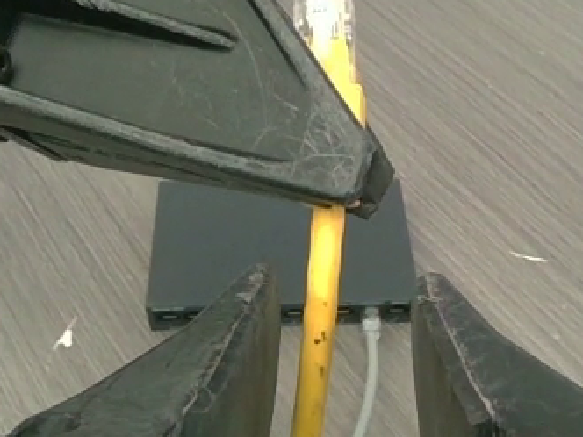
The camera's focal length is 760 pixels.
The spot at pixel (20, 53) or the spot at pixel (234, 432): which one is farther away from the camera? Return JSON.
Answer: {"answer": "spot at pixel (20, 53)"}
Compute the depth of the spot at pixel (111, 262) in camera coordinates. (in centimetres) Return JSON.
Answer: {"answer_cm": 49.0}
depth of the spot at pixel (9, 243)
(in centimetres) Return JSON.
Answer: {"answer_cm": 49.9}
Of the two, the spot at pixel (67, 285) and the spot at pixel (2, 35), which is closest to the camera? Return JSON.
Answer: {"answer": "spot at pixel (2, 35)"}
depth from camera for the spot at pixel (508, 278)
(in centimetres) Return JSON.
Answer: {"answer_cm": 48.3}
